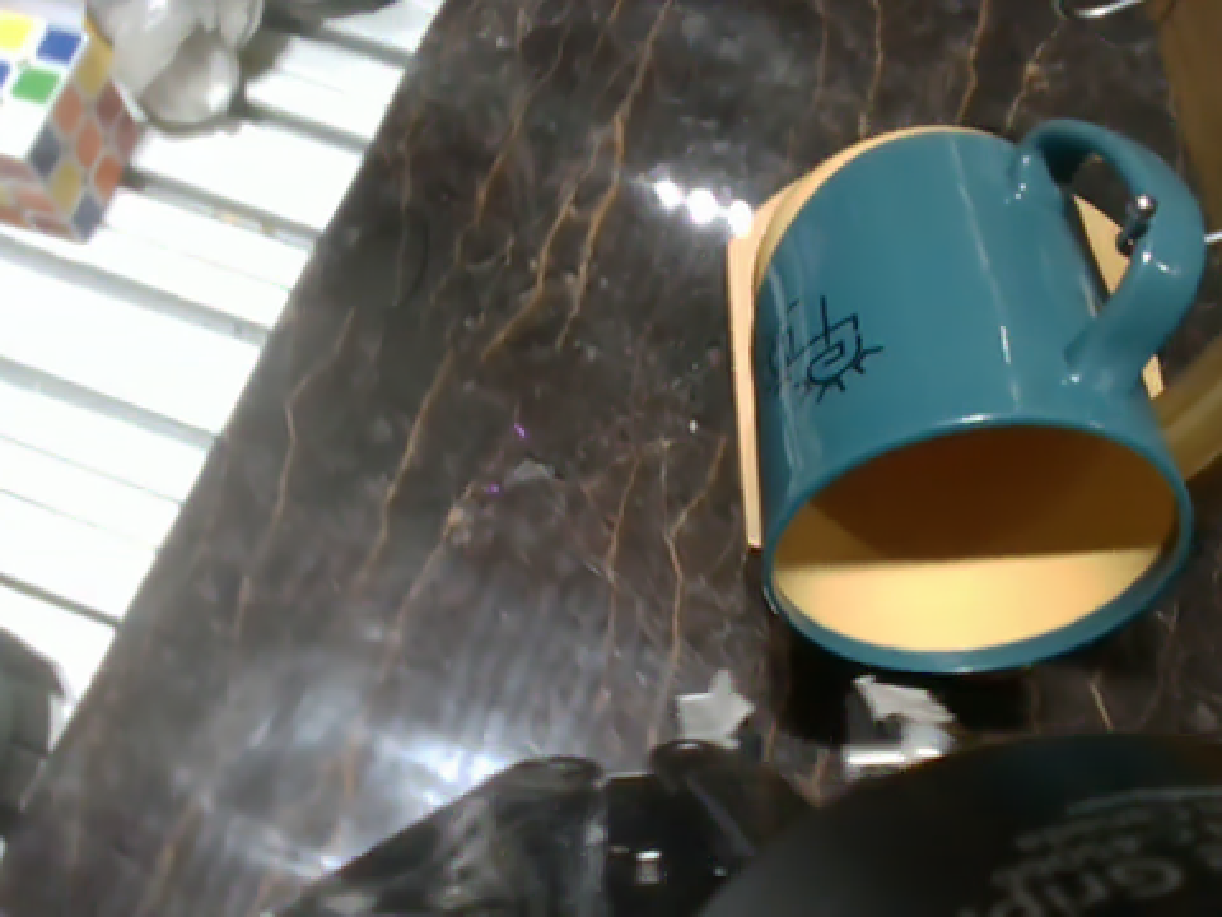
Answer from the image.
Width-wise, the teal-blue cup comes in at 7.9cm.
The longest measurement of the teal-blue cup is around 12.0cm.
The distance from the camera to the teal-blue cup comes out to 28.0cm.
